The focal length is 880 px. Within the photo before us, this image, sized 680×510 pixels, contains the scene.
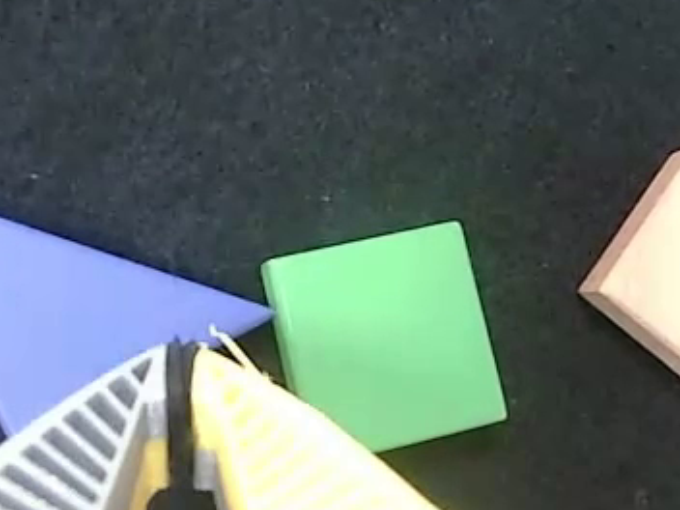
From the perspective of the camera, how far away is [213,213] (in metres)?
0.152

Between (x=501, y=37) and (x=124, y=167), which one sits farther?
(x=501, y=37)

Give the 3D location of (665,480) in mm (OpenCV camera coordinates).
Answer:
(59, 41, 172)

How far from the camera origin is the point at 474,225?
0.166 metres

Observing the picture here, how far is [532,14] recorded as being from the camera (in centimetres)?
17.5

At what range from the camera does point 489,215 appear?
0.168 meters

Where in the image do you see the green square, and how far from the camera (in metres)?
[383, 333], 0.149 metres

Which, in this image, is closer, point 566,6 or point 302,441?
point 302,441

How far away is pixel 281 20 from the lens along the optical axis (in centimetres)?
16.0

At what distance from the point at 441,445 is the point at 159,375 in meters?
0.060

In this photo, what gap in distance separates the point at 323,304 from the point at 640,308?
0.193 feet

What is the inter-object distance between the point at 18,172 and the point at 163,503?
0.198ft

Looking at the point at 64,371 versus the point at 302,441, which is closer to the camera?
the point at 302,441

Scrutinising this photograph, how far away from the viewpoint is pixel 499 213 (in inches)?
6.62

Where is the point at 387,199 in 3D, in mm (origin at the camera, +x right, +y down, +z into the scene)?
(9, -10, 162)

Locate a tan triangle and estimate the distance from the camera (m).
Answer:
[673, 284], 0.168 m

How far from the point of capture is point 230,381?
0.402 feet

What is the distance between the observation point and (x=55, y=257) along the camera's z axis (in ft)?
0.448

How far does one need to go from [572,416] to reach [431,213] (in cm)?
4.5

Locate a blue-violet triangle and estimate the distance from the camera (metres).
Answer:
(28, 292), 0.135 metres
